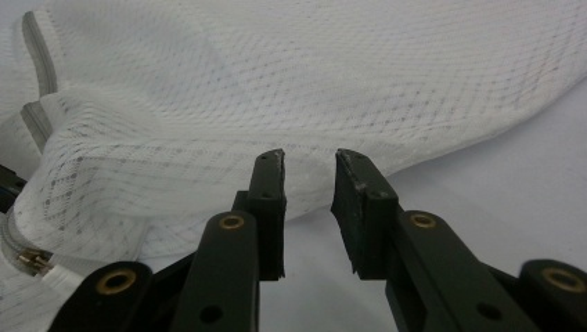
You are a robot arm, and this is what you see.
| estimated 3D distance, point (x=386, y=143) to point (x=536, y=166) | 7 cm. |
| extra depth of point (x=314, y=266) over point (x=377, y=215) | 6 cm. |
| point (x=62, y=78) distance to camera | 22 cm. |
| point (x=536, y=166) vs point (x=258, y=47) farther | Point (x=258, y=47). |
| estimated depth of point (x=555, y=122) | 14 cm. |
